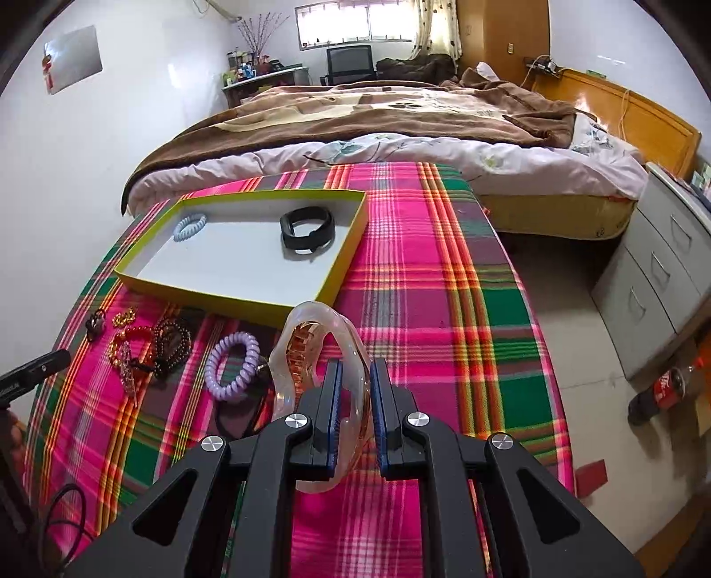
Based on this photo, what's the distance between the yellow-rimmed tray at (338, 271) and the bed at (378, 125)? Around 70.3 centimetres, point to point.
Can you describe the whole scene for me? A two-jawed gripper is over a table with a bright plaid cloth, with a pale curved item at its tips. Bracelets, coiled bands and a shallow box lie on the table. Behind it are a bed with a brown blanket, a chair by a window and a grey set of drawers.
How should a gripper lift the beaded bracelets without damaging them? Gently, without pulling the strands
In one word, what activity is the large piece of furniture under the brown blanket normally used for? Sleeping
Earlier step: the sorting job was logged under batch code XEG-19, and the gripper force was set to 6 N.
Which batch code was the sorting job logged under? The sorting job was logged under batch code XEG-19.
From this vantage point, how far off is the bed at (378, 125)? The bed at (378, 125) sits about 69.6 centimetres away.
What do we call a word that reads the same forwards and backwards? A palindrome
